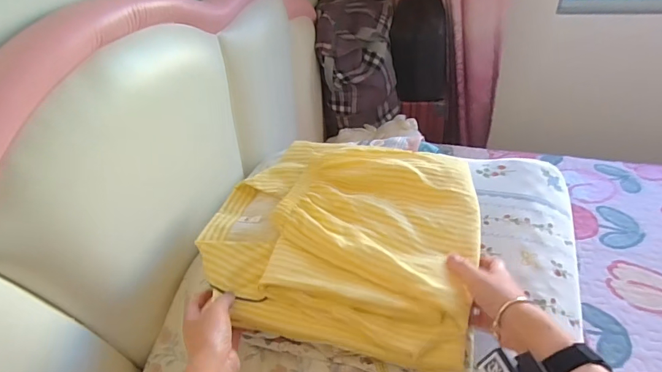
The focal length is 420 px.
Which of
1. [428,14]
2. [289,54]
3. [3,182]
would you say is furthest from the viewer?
[428,14]

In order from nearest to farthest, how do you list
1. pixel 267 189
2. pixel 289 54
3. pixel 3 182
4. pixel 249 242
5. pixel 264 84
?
pixel 3 182 < pixel 249 242 < pixel 267 189 < pixel 264 84 < pixel 289 54

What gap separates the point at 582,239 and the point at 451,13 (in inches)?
29.20

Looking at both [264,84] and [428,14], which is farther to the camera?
[428,14]

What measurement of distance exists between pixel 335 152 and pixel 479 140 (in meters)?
1.05

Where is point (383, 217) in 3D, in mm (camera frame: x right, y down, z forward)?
(71, 42, 565)

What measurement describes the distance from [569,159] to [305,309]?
1.02m

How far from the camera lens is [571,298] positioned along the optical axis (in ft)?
1.80

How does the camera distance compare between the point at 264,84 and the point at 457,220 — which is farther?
the point at 264,84

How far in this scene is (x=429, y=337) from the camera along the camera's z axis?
1.505 ft

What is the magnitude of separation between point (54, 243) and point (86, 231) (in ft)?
0.13

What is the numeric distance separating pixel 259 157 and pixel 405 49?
593 mm

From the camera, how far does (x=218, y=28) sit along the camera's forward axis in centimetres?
73.7

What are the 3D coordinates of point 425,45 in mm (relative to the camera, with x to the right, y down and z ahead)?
(272, -408, 1209)

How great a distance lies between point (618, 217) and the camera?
40.57 inches

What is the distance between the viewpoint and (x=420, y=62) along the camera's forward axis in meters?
1.24

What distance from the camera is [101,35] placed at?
48.6 centimetres

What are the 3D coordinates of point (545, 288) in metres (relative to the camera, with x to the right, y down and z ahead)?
(0.272, 0.131, 0.540)

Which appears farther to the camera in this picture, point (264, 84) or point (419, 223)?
point (264, 84)

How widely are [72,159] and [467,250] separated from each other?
0.48 meters

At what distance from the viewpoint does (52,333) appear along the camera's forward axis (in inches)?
18.40

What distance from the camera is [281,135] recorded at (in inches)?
39.20

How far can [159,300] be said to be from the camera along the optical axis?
0.60 metres
